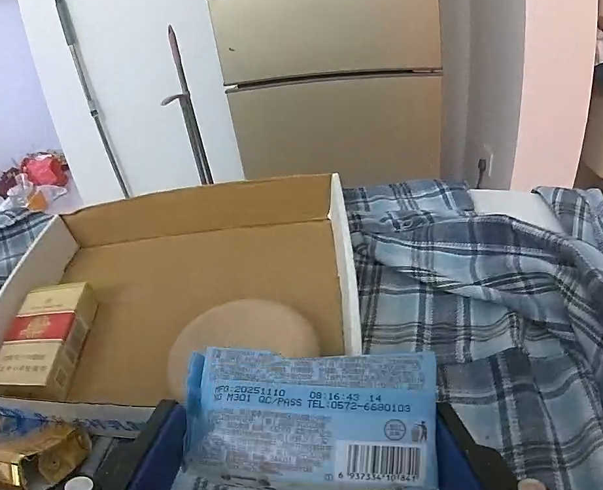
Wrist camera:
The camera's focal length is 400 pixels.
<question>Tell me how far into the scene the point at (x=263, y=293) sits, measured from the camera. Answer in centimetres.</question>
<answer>Around 25.0 cm</answer>
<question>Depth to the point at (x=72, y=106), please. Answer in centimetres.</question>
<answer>Around 141.8 cm</answer>
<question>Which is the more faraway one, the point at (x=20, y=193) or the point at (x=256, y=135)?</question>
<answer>The point at (x=20, y=193)</answer>
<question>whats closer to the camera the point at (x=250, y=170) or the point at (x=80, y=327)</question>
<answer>The point at (x=80, y=327)</answer>
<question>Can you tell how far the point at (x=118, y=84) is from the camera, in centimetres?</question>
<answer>Around 137.4 cm</answer>
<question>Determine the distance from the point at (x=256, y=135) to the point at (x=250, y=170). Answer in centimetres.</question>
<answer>Around 10.2 cm</answer>
